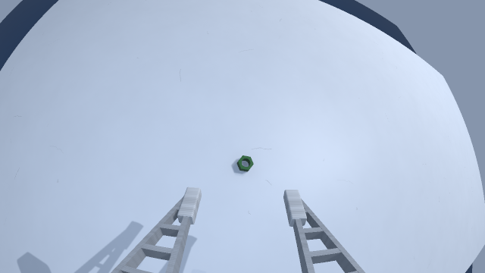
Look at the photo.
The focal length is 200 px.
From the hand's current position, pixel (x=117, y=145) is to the left.
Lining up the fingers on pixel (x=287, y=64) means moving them 7 cm right and 7 cm up.
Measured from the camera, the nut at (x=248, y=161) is 23 cm away.
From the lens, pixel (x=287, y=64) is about 32 cm away.
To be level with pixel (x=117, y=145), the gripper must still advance 8 cm.
